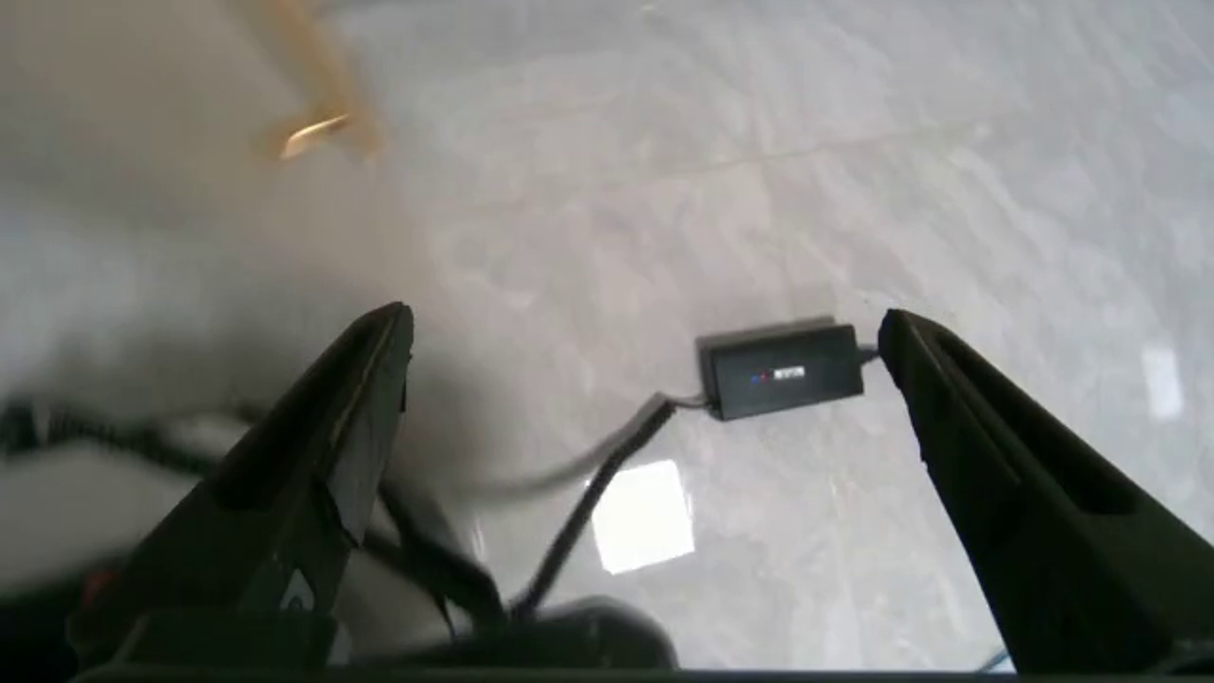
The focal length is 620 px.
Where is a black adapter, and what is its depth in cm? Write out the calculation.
Pixel: (778, 369)
Opposite edges: (705, 381), (863, 352)
Size in the image = sqrt((863 - 705)^2 + (381 - 352)^2) = 161 px
True size ≈ 20.7 cm
Distance = focal length * true size / size in the image = 620 * 20.7 / 161 = 79.7 cm
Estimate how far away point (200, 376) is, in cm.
72.8
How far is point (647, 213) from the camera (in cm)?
81.1
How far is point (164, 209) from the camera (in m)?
0.73
